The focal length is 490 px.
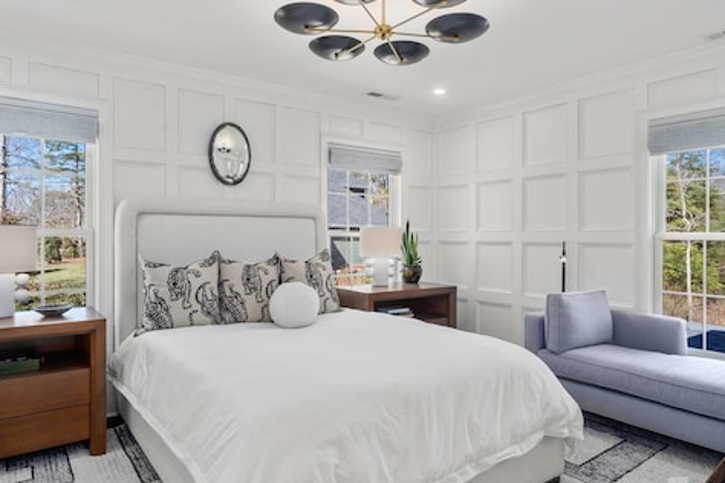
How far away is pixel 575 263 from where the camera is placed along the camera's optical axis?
4271mm

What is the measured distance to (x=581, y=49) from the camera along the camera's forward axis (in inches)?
138

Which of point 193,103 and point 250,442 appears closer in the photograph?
point 250,442

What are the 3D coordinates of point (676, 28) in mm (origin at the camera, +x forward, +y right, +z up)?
(3162, 1961, 1336)

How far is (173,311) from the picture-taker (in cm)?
298

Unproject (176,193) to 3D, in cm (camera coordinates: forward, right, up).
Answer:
(374, -146, 38)

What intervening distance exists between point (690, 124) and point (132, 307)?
13.7 feet

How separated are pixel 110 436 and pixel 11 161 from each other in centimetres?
196

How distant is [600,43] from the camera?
340 cm

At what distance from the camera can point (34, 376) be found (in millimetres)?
2579

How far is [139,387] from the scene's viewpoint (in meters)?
2.55

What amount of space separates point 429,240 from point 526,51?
2.40m

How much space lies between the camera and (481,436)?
2.05 meters

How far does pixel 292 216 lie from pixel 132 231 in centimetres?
134

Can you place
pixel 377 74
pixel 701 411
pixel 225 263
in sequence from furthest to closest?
pixel 377 74
pixel 225 263
pixel 701 411

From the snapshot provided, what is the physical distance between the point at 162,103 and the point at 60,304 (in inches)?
64.9

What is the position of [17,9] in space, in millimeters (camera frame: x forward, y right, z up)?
(2710, -1998, 1341)

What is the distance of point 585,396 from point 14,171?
4138mm

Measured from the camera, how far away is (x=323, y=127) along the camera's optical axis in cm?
455

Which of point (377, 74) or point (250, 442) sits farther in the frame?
point (377, 74)

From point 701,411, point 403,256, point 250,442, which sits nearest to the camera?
point 250,442

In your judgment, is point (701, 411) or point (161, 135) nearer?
point (701, 411)

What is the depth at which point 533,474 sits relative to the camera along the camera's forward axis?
2.36 meters
